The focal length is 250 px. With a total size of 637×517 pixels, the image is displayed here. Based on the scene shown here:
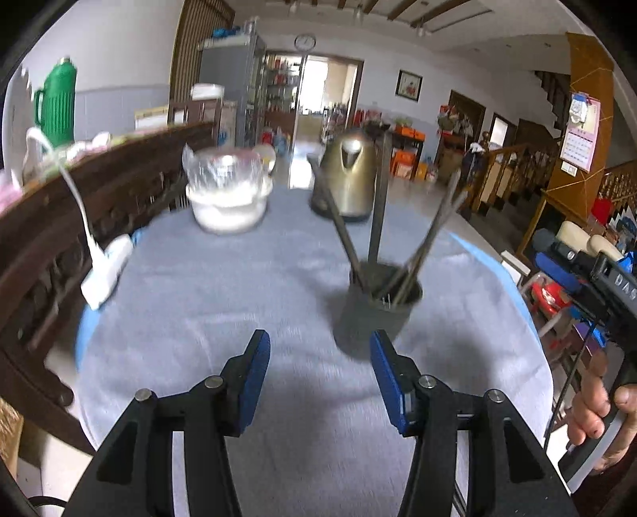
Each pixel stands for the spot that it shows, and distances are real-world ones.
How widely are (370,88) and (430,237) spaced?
4.73 m

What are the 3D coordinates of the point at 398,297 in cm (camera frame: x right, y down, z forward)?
(9.1, 2.8, 26.4)

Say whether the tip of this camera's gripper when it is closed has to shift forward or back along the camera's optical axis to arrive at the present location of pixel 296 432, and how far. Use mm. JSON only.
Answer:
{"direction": "forward", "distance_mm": 75}

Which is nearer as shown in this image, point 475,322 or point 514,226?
point 475,322

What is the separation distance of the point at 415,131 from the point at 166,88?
3.65 meters

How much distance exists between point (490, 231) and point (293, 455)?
3.06 metres

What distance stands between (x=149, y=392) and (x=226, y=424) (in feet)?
0.10

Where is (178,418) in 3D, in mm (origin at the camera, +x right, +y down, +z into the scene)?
(-46, 48, 60)

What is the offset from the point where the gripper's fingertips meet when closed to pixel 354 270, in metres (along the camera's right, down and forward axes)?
(0.039, -0.037, 0.133)

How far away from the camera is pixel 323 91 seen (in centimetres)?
383.6

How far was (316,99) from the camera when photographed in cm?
394.5

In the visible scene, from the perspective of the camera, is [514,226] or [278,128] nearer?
[514,226]

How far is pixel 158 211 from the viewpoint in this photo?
53.2 cm

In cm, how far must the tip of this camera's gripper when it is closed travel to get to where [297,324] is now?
19.4

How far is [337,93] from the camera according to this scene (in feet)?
12.60

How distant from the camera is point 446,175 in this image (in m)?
4.08

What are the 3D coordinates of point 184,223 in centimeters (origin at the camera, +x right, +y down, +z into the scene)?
(-29.8, -11.0, 48.1)

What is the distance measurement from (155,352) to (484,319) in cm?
52.6

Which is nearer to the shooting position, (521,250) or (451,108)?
(521,250)

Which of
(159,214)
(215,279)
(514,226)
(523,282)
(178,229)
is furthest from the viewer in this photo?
(514,226)

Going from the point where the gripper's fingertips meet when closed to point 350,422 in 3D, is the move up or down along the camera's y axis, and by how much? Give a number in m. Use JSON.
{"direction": "down", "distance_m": 0.122}

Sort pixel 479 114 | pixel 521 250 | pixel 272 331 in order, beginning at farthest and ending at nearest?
pixel 479 114
pixel 521 250
pixel 272 331

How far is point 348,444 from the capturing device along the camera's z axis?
20.0 cm

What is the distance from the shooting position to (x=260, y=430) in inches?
7.91

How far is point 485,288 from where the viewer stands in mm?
446

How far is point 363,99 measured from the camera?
3.63m

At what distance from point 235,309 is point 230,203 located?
19.9 centimetres
